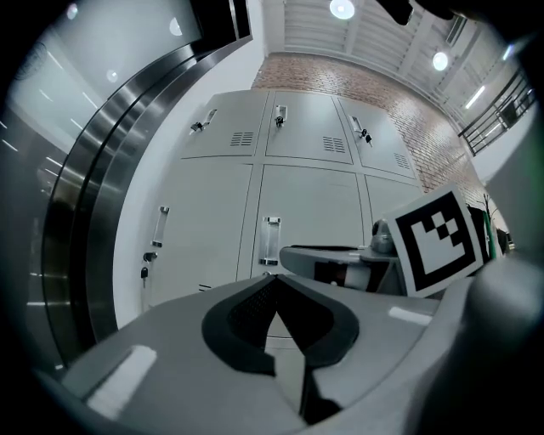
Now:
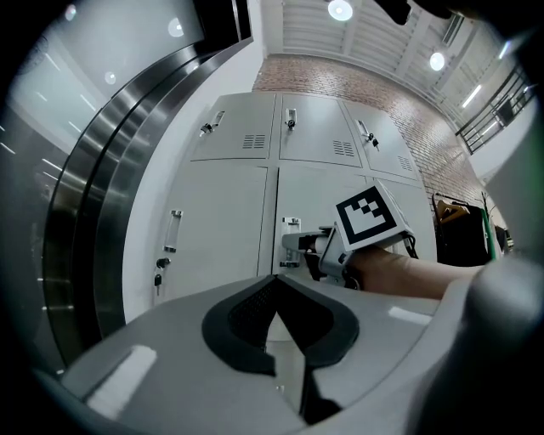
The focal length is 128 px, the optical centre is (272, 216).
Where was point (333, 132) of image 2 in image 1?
[324, 129]
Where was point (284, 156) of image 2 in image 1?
[270, 153]
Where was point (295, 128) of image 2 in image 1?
[284, 125]
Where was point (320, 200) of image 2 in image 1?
[304, 197]
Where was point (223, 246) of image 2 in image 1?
[206, 242]
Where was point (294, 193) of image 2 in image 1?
[278, 190]
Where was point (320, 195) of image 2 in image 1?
[306, 193]
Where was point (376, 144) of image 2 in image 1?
[369, 140]
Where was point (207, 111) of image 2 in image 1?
[201, 109]
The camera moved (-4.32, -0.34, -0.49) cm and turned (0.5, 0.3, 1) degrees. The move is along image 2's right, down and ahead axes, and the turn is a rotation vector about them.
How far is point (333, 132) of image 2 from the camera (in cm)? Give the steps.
Match in image 1: (324, 129)
Lens distortion: too large to triangulate
Depth by eye ~ 37.8 cm
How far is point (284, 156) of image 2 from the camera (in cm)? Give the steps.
Match in image 1: (270, 153)
Lens distortion: small
With the camera's turn undone = (270, 153) rotated by (-0.5, -0.3, -1) degrees = (268, 154)
Shift in x = 268 - 284 = -16 px
Pixels from centre = 268 - 272 = -4 px
Depth = (focal length * move right - pixels from centre * move ahead) / shift = (128 * (-4.32) - (-4) * (-0.49)) / (-16) = (-552.96 - 1.96) / (-16) = -554.92 / (-16) = 34.7 cm
